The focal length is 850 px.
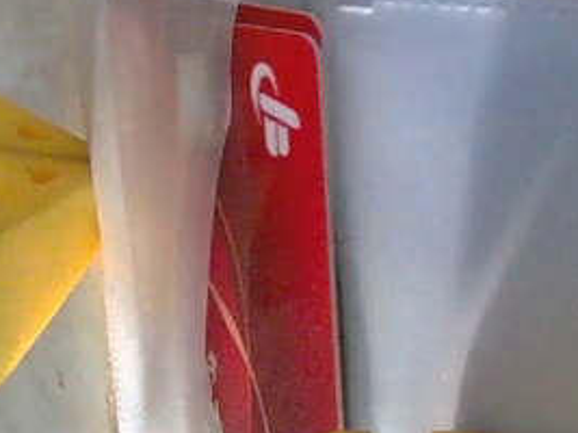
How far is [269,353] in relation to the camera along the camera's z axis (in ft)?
0.409

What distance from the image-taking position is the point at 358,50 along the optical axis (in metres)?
0.098

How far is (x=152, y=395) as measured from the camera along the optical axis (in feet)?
0.525

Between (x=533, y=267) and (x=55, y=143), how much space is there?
0.098 m

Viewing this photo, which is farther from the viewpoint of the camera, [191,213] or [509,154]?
[191,213]

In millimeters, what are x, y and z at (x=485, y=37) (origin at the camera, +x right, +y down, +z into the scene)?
(20, -18, 83)

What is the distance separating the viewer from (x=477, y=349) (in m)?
0.094

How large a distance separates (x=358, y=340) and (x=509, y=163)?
3.6 cm

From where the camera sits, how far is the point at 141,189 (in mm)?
146

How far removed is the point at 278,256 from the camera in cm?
11.7

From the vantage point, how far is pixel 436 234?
3.75 inches

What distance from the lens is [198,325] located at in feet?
0.463

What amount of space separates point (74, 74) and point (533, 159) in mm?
111

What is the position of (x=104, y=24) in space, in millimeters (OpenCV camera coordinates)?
(-31, -33, 148)

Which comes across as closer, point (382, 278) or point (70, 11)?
point (382, 278)

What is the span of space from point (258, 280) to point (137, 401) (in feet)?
0.181

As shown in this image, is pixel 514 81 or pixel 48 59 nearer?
pixel 514 81

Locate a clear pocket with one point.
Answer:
(410, 208)
